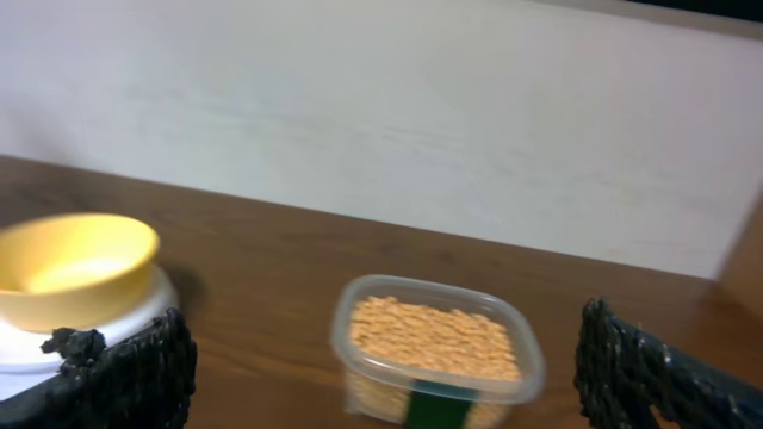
In the wrist camera image, the vertical offset of the white scale @ (30, 365) from the gripper's pointing line is 135 millimeters down.
The distance separating the pale yellow bowl @ (75, 256) from the fingertips is 361 millimeters.
Measured from the camera, the white scale @ (30, 365) is 265 millimeters away.
Relative to the end effector, the white scale @ (30, 365) falls on the left.
